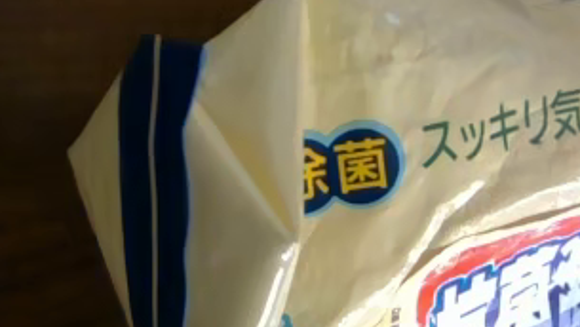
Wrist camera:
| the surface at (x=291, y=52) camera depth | 77 mm |
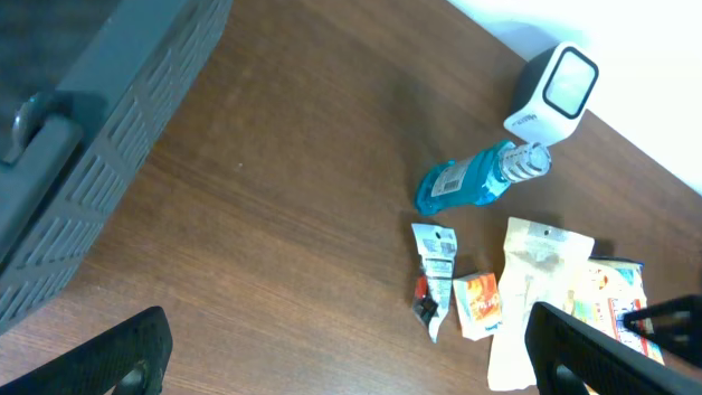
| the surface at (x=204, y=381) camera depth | 354 mm |
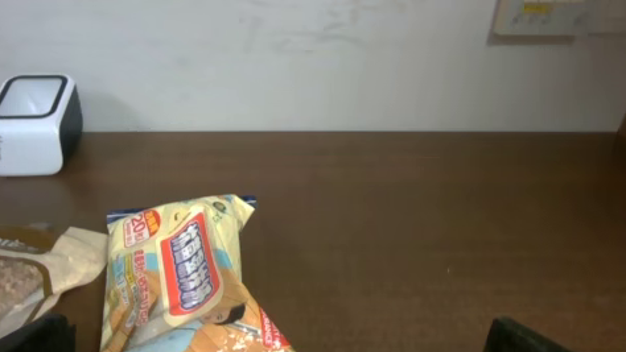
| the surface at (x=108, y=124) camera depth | 608 mm |
